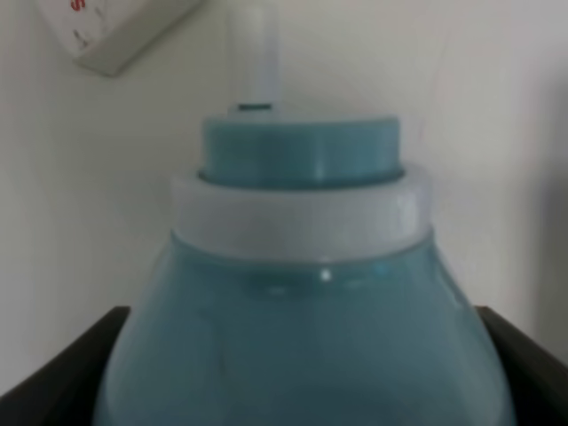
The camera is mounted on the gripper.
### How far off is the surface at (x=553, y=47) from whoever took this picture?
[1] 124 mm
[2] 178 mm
[2]

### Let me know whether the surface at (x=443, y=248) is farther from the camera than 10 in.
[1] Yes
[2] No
[2]

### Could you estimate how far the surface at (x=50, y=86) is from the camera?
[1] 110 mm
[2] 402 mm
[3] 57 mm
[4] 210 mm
[4]

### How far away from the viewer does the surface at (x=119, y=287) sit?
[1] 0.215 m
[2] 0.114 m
[1]

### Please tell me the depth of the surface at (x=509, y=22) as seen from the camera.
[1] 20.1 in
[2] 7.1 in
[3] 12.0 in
[2]

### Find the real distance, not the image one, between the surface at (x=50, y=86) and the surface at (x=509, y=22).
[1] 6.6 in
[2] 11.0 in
[1]

